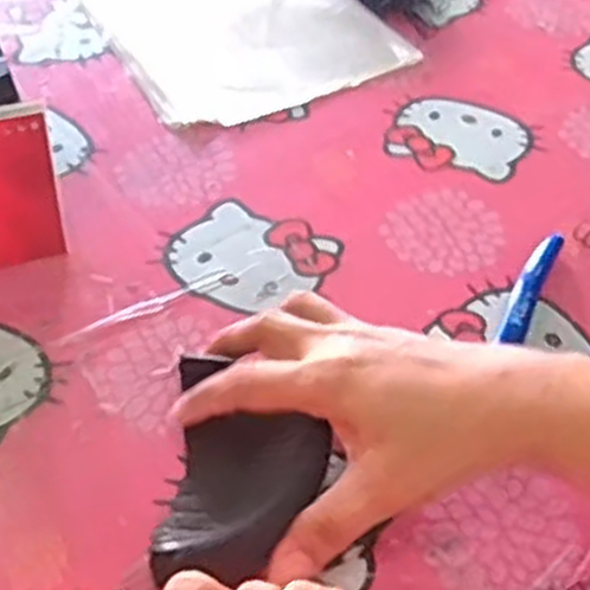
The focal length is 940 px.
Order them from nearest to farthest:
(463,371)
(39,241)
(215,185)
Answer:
(463,371), (39,241), (215,185)

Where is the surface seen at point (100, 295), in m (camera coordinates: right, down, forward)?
(-0.096, 0.000, 0.463)

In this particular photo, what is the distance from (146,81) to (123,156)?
0.073 meters

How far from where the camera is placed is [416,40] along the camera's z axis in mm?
632

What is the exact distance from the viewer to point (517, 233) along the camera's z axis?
0.514 m

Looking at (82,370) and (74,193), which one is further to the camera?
(74,193)

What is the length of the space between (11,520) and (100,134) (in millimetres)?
247

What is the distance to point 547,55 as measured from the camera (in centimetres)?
63.3

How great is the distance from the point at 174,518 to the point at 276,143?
0.824ft

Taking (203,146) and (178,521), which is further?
(203,146)

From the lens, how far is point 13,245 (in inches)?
18.36

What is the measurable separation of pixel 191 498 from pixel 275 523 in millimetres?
40

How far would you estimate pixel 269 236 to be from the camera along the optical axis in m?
0.499

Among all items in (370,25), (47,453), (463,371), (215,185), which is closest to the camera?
(463,371)

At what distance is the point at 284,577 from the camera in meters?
0.351

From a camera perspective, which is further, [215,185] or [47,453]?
[215,185]

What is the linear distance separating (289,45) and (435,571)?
0.366 meters

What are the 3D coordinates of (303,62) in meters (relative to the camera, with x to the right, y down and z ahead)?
(0.006, -0.152, 0.604)

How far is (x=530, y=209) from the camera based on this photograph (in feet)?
1.724

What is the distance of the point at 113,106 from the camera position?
0.562 metres

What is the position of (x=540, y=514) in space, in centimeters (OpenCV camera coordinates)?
(10.2, 9.1, 40.2)

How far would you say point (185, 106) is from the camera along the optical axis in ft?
1.865

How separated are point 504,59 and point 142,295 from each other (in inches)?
12.22
